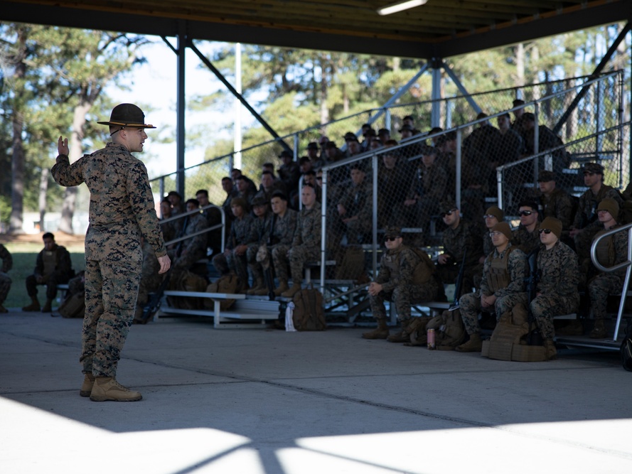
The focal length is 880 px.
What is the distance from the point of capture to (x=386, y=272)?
10.7 metres

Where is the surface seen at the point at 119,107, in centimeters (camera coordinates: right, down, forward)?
(-134, -88, 601)

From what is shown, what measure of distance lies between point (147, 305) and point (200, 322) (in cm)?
86

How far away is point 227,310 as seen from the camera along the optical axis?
41.1 feet

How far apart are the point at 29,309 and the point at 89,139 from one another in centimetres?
2634

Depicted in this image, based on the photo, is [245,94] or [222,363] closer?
[222,363]

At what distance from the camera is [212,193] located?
137 feet

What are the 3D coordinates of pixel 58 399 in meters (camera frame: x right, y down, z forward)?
(-1.75, 1.10, 5.97)

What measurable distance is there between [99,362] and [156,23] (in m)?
9.83

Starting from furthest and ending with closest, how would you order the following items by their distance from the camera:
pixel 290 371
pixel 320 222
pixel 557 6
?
pixel 557 6 → pixel 320 222 → pixel 290 371

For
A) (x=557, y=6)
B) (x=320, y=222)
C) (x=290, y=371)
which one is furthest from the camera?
(x=557, y=6)

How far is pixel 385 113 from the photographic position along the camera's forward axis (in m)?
17.3

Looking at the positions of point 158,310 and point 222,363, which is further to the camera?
point 158,310

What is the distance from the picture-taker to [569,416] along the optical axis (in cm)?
549

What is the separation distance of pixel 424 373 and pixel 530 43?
3576 centimetres

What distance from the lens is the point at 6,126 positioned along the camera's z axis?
4507cm

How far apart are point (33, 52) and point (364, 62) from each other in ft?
46.9

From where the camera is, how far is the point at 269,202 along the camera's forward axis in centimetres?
1371

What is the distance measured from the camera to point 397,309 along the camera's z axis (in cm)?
1031

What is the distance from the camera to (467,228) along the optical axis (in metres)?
10.8

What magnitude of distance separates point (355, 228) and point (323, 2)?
159 inches

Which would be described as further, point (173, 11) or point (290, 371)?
point (173, 11)

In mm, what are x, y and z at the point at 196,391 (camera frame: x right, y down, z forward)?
(-864, 1116, 6374)
